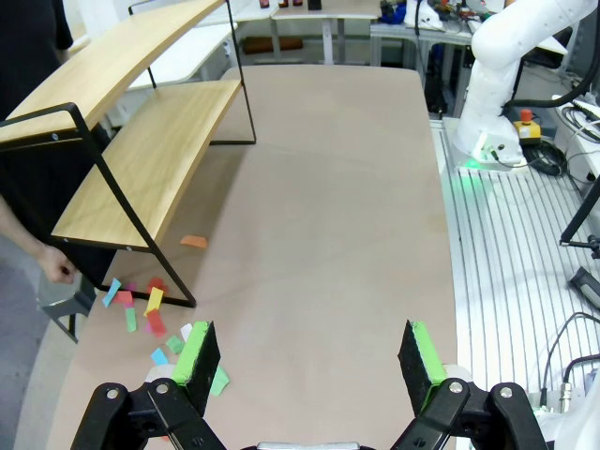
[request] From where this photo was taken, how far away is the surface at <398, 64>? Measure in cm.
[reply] Approximately 261.5cm
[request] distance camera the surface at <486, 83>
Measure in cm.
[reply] Approximately 70.3cm
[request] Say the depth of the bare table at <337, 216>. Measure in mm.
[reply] Approximately 593mm
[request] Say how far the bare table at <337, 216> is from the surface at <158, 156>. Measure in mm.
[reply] Approximately 316mm
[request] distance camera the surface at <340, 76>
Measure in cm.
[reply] Approximately 91.3cm
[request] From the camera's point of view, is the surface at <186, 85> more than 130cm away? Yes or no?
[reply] No
